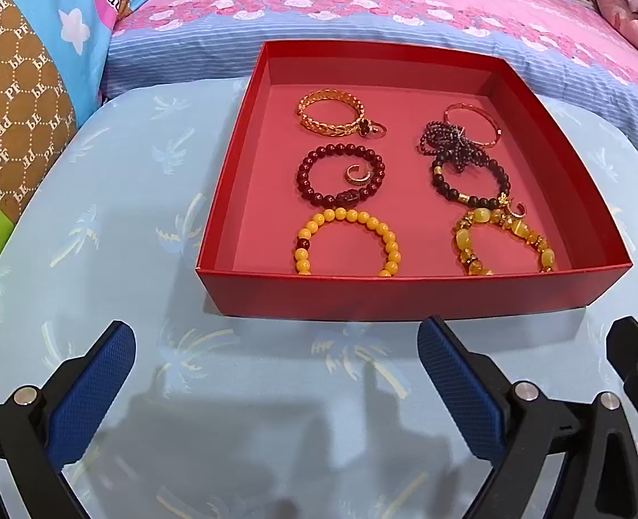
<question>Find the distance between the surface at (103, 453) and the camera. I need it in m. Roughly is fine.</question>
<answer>0.13</answer>
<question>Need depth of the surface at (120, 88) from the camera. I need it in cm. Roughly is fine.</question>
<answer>36</answer>
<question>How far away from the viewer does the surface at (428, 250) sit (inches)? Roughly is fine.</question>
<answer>8</answer>
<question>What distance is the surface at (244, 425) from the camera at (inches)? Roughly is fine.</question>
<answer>6</answer>
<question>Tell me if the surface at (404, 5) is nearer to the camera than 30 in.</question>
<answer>yes</answer>
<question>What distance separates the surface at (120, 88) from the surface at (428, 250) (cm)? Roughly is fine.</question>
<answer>42</answer>
